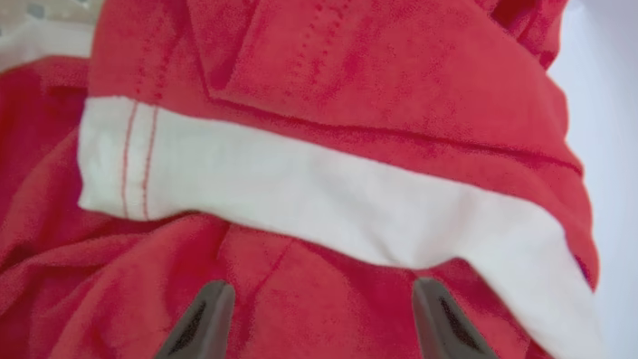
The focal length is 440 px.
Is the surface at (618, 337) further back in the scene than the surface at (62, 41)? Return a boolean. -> true
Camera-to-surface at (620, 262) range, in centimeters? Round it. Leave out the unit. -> 17
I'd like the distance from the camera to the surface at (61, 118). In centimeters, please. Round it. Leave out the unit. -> 14
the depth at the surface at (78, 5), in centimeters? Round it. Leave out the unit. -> 14
